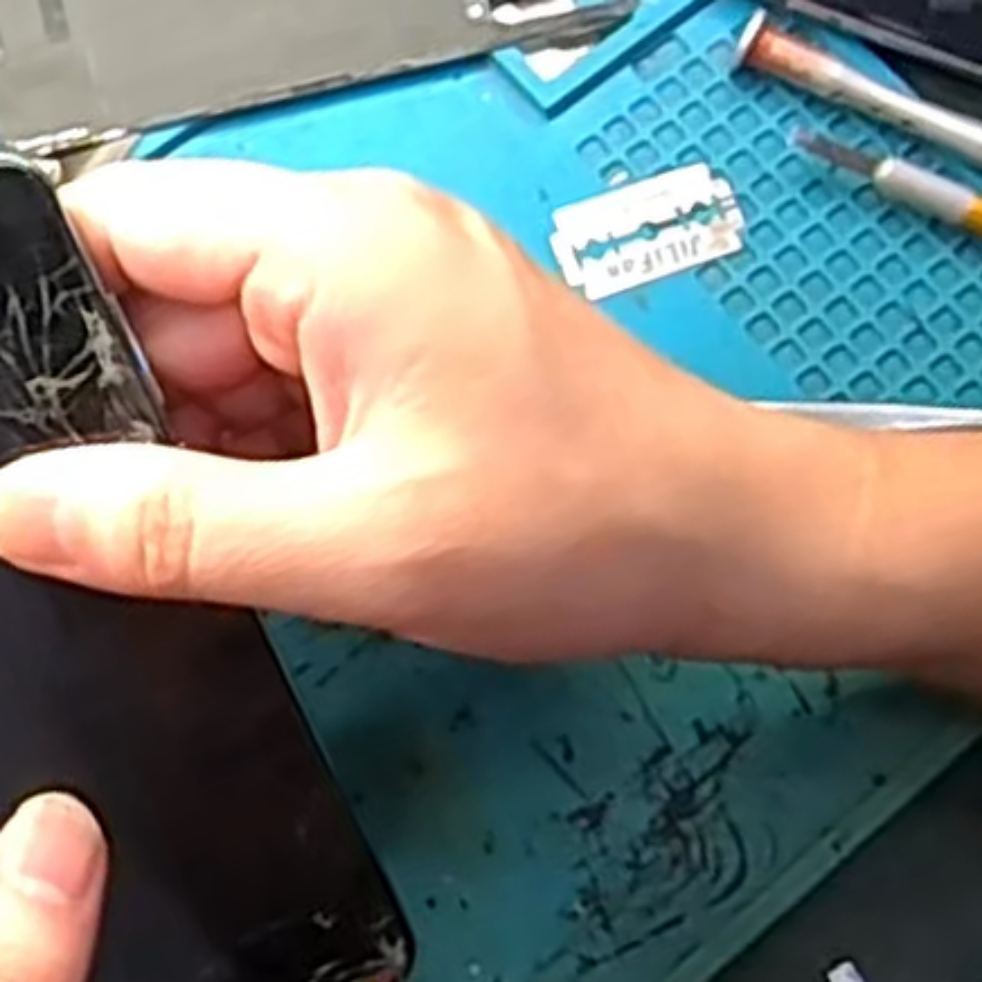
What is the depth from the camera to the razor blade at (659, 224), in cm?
34.2
